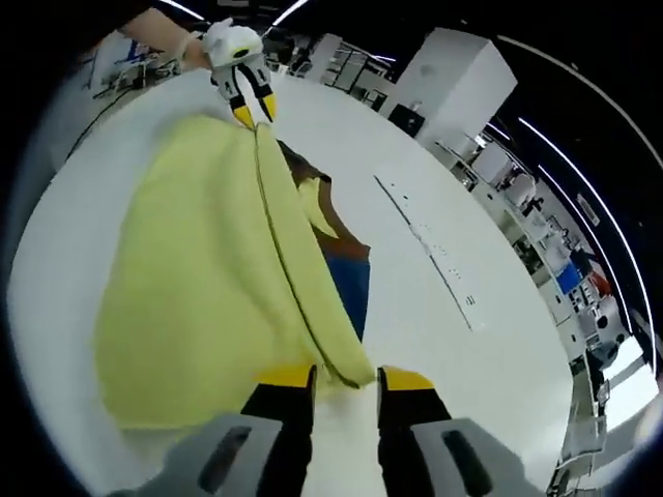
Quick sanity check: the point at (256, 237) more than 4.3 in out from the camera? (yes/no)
Yes

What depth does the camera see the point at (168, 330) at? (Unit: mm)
92 mm

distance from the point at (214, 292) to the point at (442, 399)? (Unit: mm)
203 mm

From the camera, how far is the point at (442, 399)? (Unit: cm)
15 cm

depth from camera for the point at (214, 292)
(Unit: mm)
125 mm

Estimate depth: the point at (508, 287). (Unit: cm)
38 cm

